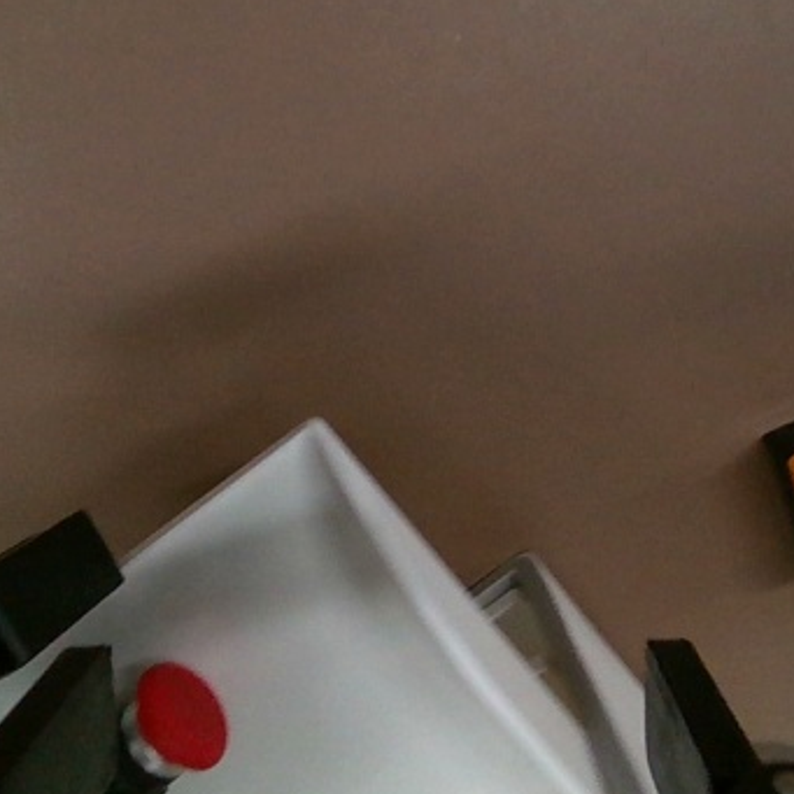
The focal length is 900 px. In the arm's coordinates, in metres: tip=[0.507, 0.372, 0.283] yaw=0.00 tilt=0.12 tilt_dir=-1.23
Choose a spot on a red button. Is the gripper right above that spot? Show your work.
Red button: pixel (180, 711)
Going straight down, the gripper lands at: (389, 318)
Error right in the picture ≈ -0.079 m
Error up in the picture ≈ -0.116 m
Picture right, in the arm's axes = (cos(yaw), sin(yaw)) = (cos(0.00), sin(0.00)) = (1.000, 0.000)
Picture up, in the arm's axes = (-sin(yaw), cos(yaw)) = (0.000, 1.000)
Move = error right · picture right + error up · picture up = -0.079 · (1.000, 0.000) + (-0.116) · (0.000, 1.000) = (-0.079, -0.116) m
Goal = tip + move = (0.507, 0.372) + (-0.079, -0.116) = (0.428, 0.256) m
Distance to move = √((-0.079)² + (-0.116)²) = 0.140 m
Lined up (within 0.02 m)? 0.140 ≥ 0.02, so no
